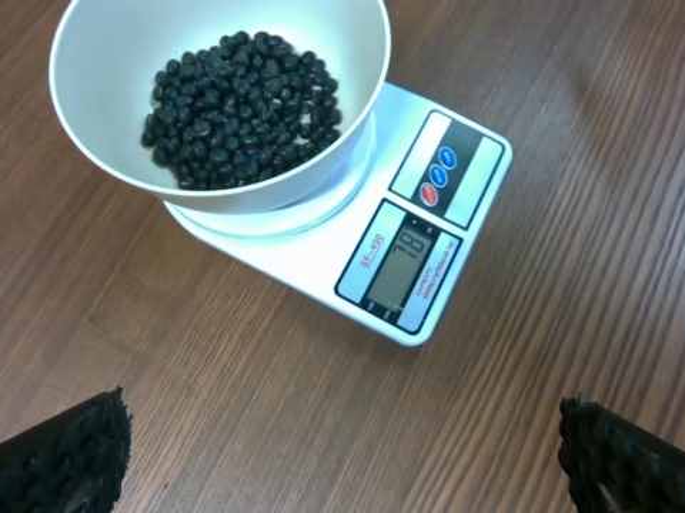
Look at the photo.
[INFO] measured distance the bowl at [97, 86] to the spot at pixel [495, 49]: 27.3 centimeters
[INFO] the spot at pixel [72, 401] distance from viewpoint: 27.9 centimeters
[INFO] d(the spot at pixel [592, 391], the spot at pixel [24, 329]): 35.0 centimeters
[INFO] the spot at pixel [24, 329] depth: 29.3 centimeters
